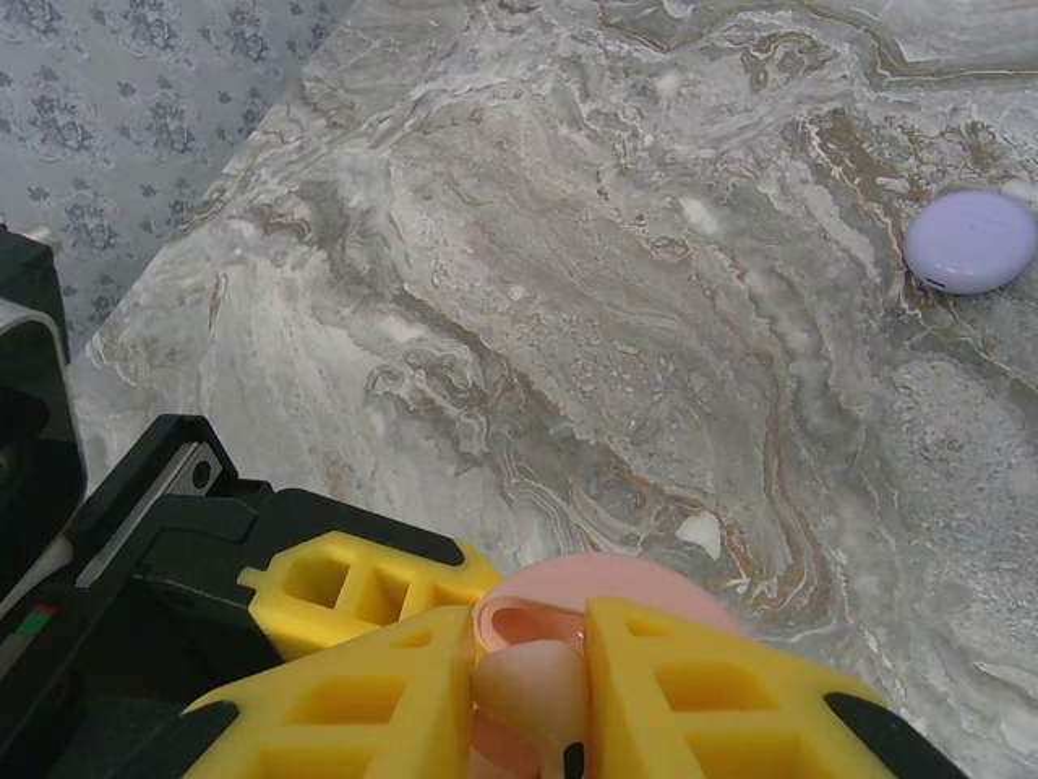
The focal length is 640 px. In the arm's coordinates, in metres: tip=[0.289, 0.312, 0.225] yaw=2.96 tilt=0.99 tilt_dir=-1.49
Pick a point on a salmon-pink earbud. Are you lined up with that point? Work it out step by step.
Salmon-pink earbud: pixel (544, 674)
Spot straight below the gripper: (528, 630)
Error right in the picture ≈ 0.004 m
Error up in the picture ≈ -0.006 m
Picture right, in the arm's axes = (cos(yaw), sin(yaw)) = (cos(2.96), sin(2.96)) = (-0.984, 0.181)
Picture up, in the arm's axes = (-sin(yaw), cos(yaw)) = (-0.181, -0.984)
Move = error right × picture right + error up × picture up = 0.004 × (-0.984, 0.181) + (-0.006) × (-0.181, -0.984) = (-0.003, 0.007) m
Target = tip + move = (0.289, 0.312) + (-0.003, 0.007) = (0.286, 0.319) m
Distance to move = √((-0.003)² + 0.007²) = 0.008 m
Lined up (within 0.02 m)? 0.008 < 0.02, so yes
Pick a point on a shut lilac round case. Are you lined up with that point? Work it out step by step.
Shut lilac round case: pixel (970, 241)
Spot straight below the gripper: (528, 630)
Error right in the picture ≈ 0.141 m
Error up in the picture ≈ 0.173 m
Picture right, in the arm's axes = (cos(yaw), sin(yaw)) = (cos(2.96), sin(2.96)) = (-0.984, 0.181)
Picture up, in the arm's axes = (-sin(yaw), cos(yaw)) = (-0.181, -0.984)
Move = error right × picture right + error up × picture up = 0.141 × (-0.984, 0.181) + 0.173 × (-0.181, -0.984) = (-0.170, -0.145) m
Target = tip + move = (0.289, 0.312) + (-0.170, -0.145) = (0.119, 0.167) m
Distance to move = √((-0.170)² + (-0.145)²) = 0.223 m
Lined up (within 0.02 m)? 0.223 ≥ 0.02, so no
